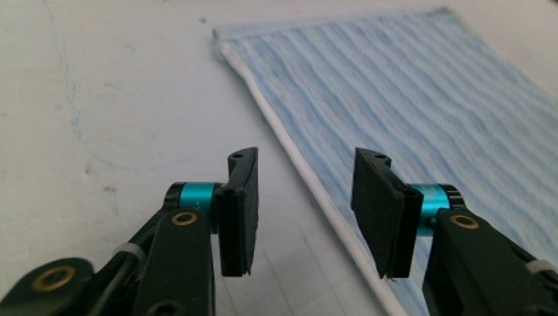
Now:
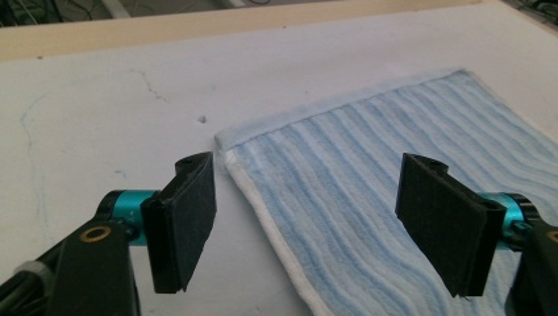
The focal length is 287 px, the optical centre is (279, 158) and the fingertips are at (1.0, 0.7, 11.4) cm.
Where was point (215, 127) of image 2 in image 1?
[213, 25]
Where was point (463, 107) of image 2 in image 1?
[441, 37]
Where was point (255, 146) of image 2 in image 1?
[248, 43]
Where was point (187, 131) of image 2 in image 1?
[190, 27]
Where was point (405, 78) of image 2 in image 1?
[391, 9]
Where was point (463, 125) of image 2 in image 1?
[439, 50]
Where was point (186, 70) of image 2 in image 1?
out of view
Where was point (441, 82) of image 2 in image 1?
[424, 17]
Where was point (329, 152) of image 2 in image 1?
[313, 54]
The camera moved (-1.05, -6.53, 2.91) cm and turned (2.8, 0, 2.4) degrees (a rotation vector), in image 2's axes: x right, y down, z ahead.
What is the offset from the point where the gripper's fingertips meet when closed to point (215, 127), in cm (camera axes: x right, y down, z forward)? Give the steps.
Same point in image 1: (213, 25)
Lens distortion: small
With the camera's turn undone = (213, 25) rotated by (-2.8, 0, -2.4) degrees = (209, 44)
Disparity in y = 44 - 127 = -83 px
Pixels from centre = 44 - 158 = -114 px
Depth = (focal length × move down - pixels from centre × move ahead) / disparity = (287 × (-6.53) - (-114) × 2.91) / (-83) = (-1874.11 - (-331.74)) / (-83) = -1542.37 / (-83) = 18.6 cm
Right of the camera = (x - centre x) × depth / focal length = (215 - 279) × 18.6 / 287 = -4.1 cm
Down from the camera = (y - centre y) × depth / focal length = (127 - 158) × 18.6 / 287 = -2.0 cm
Offset = (right, down, depth) - fingertips = (-4.1, -2.0, 18.6) - (1.0, 0.7, 11.4) = (-5.1, -2.7, 7.2) cm
Between the fingers? no
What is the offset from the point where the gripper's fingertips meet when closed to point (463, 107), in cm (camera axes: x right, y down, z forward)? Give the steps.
Same point in image 1: (441, 37)
Lens distortion: small
With the camera's turn undone = (441, 37) rotated by (-2.8, 0, -2.4) degrees = (433, 47)
Disparity in y = 47 - 107 = -60 px
Pixels from centre = 47 - 158 = -111 px
Depth = (focal length × move down - pixels from centre × move ahead) / disparity = (287 × (-6.53) - (-111) × 2.91) / (-60) = (-1874.11 - (-323.01)) / (-60) = -1551.1 / (-60) = 25.9 cm
Right of the camera ≈ 16.9 cm
Down from the camera ≈ -4.6 cm
Offset = (right, down, depth) - fingertips = (16.9, -4.6, 25.9) - (1.0, 0.7, 11.4) = (15.9, -5.3, 14.5) cm
Between the fingers? no
